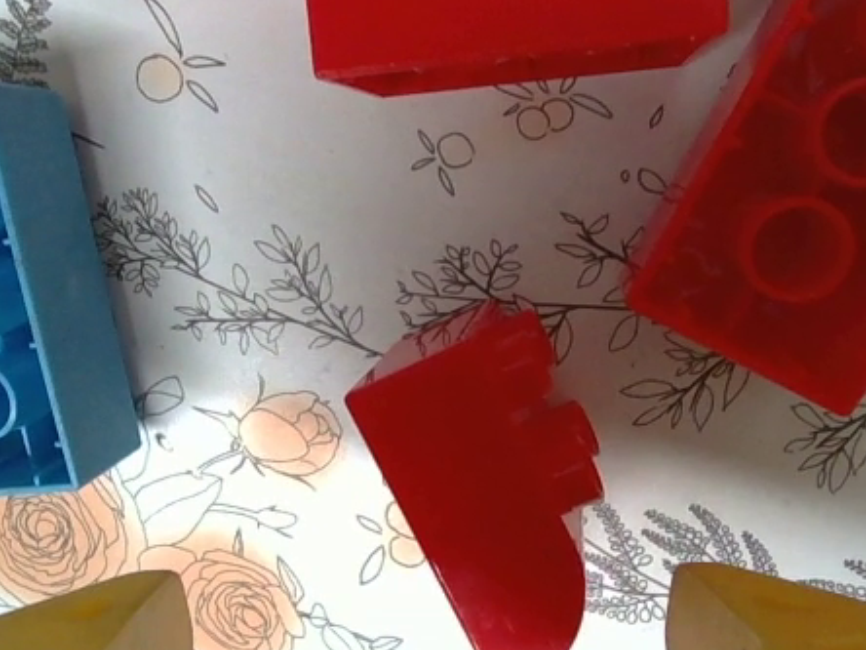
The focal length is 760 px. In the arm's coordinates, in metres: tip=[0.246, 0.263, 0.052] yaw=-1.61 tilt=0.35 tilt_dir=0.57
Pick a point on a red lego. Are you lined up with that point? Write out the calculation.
Red lego: at (484, 463)
Spot straight below the gripper: (440, 572)
Gap right in the image ≈ 0.006 m
Gap up in the image ≈ 0.015 m
Image right, in the arm's axes = (cos(yaw), sin(yaw)) = (cos(-1.61), sin(-1.61)) = (-0.039, -0.999)
Image up, in the arm's axes = (-sin(yaw), cos(yaw)) = (0.999, -0.039)
Move = gap right · image right + gap up · image up = 0.006 · (-0.039, -0.999) + 0.015 · (0.999, -0.039) = (0.015, -0.007) m
New position = tip + move = (0.246, 0.263) + (0.015, -0.007) = (0.261, 0.256) m
Distance to move = √(0.015² + (-0.007)²) = 0.017 m
Lined up (within 0.02 m)? 0.017 < 0.02, so yes
